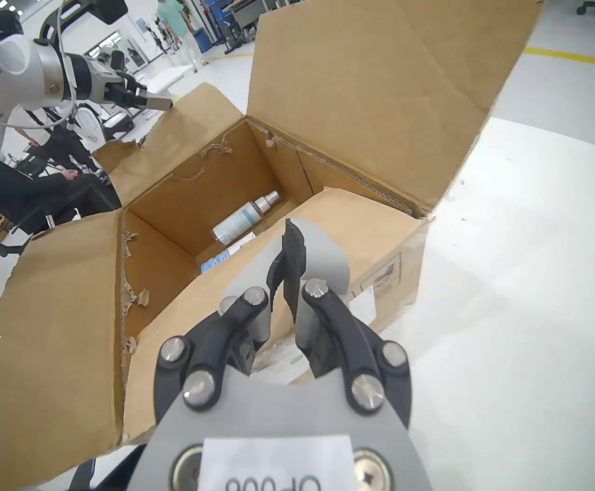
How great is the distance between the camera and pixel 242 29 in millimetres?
4340

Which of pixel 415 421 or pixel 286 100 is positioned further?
pixel 286 100

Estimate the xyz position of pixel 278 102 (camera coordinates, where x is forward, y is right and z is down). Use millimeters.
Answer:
(271, -8, -169)

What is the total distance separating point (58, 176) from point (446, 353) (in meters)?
2.232

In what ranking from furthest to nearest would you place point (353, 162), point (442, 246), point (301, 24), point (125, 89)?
1. point (125, 89)
2. point (442, 246)
3. point (301, 24)
4. point (353, 162)

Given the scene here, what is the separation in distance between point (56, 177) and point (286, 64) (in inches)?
79.14

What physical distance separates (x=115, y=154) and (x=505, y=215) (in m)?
0.562

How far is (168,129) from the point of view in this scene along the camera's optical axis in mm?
354

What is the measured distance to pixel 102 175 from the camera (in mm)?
1926

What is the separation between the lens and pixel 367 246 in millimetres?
151

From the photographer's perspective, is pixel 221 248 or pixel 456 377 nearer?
pixel 456 377

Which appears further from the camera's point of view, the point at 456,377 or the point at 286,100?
the point at 286,100

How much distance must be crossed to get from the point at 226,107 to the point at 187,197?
0.506 ft

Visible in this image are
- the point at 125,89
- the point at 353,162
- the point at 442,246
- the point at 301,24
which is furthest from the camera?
the point at 125,89

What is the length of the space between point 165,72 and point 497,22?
2.816 metres

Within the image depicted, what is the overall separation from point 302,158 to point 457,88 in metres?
0.155

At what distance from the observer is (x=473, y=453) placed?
165mm

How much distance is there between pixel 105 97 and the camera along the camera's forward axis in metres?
0.302

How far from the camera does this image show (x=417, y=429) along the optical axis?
19.0 cm

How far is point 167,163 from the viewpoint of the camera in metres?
0.332

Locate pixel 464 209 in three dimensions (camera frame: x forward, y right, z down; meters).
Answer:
(0.279, 0.237, -0.039)

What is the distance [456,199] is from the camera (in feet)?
0.956

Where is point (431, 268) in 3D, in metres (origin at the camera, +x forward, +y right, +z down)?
(0.260, 0.176, 0.036)
